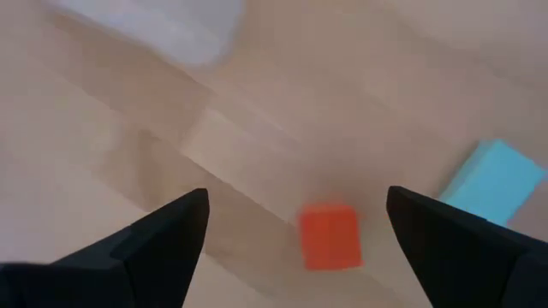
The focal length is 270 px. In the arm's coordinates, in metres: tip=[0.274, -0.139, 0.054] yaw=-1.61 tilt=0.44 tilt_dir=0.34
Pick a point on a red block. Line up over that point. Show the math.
Red block: at (328, 221)
Going straight down, the gripper lands at: (307, 186)
Offset right in the picture ≈ 0.013 m
Offset up in the picture ≈ -0.022 m
Picture right, in the arm's axes = (cos(yaw), sin(yaw)) = (cos(-1.61), sin(-1.61)) = (-0.039, -0.999)
Picture up, in the arm's axes = (-sin(yaw), cos(yaw)) = (0.999, -0.039)
Move = offset right * picture right + offset up * picture up = 0.013 * (-0.039, -0.999) + (-0.022) * (0.999, -0.039) = (-0.022, -0.012) m
New position = tip + move = (0.274, -0.139) + (-0.022, -0.012) = (0.252, -0.151) m
Length of the move = sqrt((-0.022)^2 + (-0.012)^2) = 0.025 m
Lined up already (within 0.02 m)? 0.025 >= 0.02, so no
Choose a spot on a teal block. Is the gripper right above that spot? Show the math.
Teal block: at (499, 176)
Going straight down, the gripper lands at: (307, 186)
Offset right in the picture ≈ 0.102 m
Offset up in the picture ≈ 0.006 m
Picture right, in the arm's axes = (cos(yaw), sin(yaw)) = (cos(-1.61), sin(-1.61)) = (-0.039, -0.999)
Picture up, in the arm's axes = (-sin(yaw), cos(yaw)) = (0.999, -0.039)
Move = offset right * picture right + offset up * picture up = 0.102 * (-0.039, -0.999) + 0.006 * (0.999, -0.039) = (0.002, -0.102) m
New position = tip + move = (0.274, -0.139) + (0.002, -0.102) = (0.276, -0.241) m
Length of the move = sqrt(0.002^2 + (-0.102)^2) = 0.102 m
Lined up (within 0.02 m)? 0.102 >= 0.02, so no
